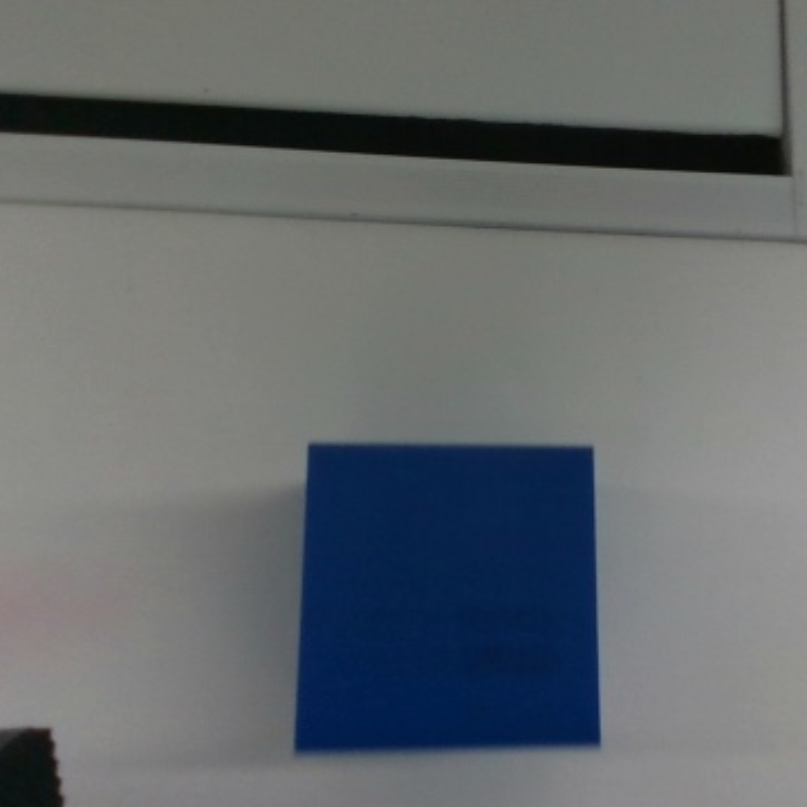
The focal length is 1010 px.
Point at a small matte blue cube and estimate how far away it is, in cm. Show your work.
Position in the image: (449, 572)
Edges: (448, 447), (448, 747)
Size in pixels = 747 - 447 = 300 px
True size: about 5.3 cm
Distance = focal length * true size / size in pixels = 1010 * 5.3 / 300 = 17.8 cm
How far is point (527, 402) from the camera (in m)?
0.237
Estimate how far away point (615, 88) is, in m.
0.256
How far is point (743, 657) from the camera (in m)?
0.230
